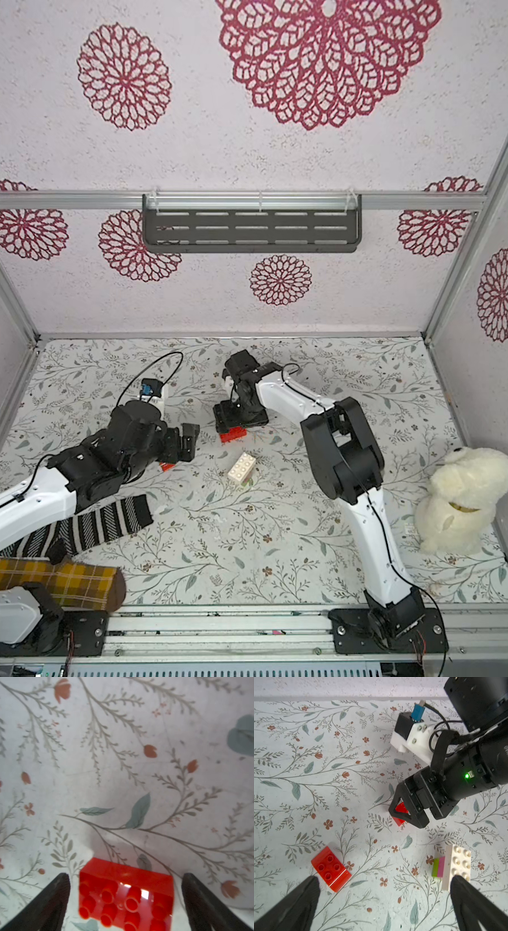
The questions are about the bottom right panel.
(1) How far apart are the fingertips and the cream-white oblong brick near 458,866? Use a full sentence.
Solution: The cream-white oblong brick near 458,866 sits 16.1 centimetres from the gripper's fingertips.
